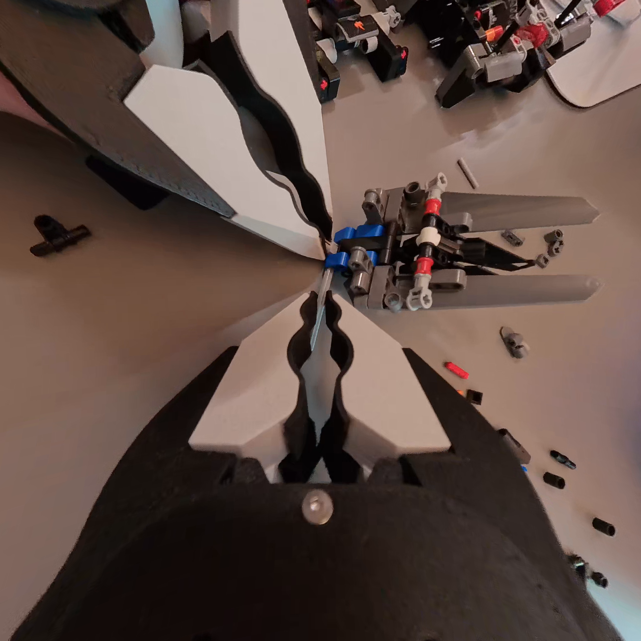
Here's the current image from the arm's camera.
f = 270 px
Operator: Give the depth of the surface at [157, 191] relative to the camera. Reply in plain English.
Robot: Close to 4.0 inches.
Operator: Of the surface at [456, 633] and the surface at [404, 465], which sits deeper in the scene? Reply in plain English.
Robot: The surface at [404, 465] is the farther one.
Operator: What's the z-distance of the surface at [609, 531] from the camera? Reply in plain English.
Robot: Maybe 6.8 inches.
